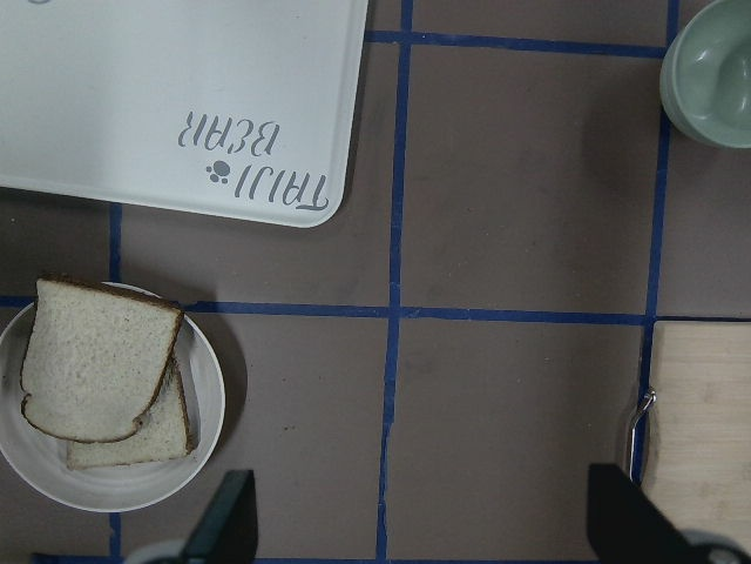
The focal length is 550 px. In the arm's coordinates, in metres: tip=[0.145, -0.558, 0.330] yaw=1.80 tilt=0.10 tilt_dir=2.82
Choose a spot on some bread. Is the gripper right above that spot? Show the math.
Bread: pixel (102, 340)
Spot straight below the gripper: (373, 338)
Offset right in the image ≈ -0.216 m
Offset up in the image ≈ 0.010 m
Image right, in the arm's axes = (cos(yaw), sin(yaw)) = (cos(1.80), sin(1.80)) = (-0.227, 0.974)
Image up, in the arm's axes = (-sin(yaw), cos(yaw)) = (-0.974, -0.227)
Move = offset right * image right + offset up * image up = -0.216 * (-0.227, 0.974) + 0.010 * (-0.974, -0.227) = (0.039, -0.213) m
Goal = tip + move = (0.145, -0.558) + (0.039, -0.213) = (0.184, -0.771) m
Length of the move = sqrt(0.039^2 + (-0.213)^2) = 0.217 m
Lined up (within 0.02 m)? 0.217 >= 0.02, so no
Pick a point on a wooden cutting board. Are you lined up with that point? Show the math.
Wooden cutting board: pixel (697, 472)
Spot straight below the gripper: (373, 338)
Offset right in the image ≈ 0.290 m
Offset up in the image ≈ -0.128 m
Image right, in the arm's axes = (cos(yaw), sin(yaw)) = (cos(1.80), sin(1.80)) = (-0.227, 0.974)
Image up, in the arm's axes = (-sin(yaw), cos(yaw)) = (-0.974, -0.227)
Move = offset right * image right + offset up * image up = 0.290 * (-0.227, 0.974) + (-0.128) * (-0.974, -0.227) = (0.059, 0.312) m
Goal = tip + move = (0.145, -0.558) + (0.059, 0.312) = (0.204, -0.246) m
Length of the move = sqrt(0.059^2 + 0.312^2) = 0.318 m
Lined up (within 0.02 m)? 0.318 >= 0.02, so no
